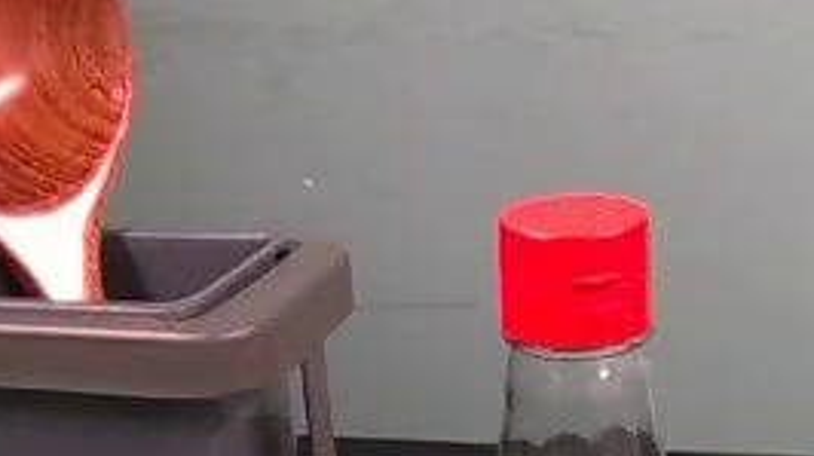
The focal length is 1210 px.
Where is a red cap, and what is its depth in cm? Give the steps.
Position in the image: (579, 292)
Opposite edges: (503, 272), (650, 272)
Span in the image = 650 - 503 = 147 px
True span ≈ 2.7 cm
Distance = focal length · true span / span in the image = 1210 · 2.7 / 147 = 22.2 cm
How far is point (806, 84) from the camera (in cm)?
73.1
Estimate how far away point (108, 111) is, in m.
0.268
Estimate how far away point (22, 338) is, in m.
0.219
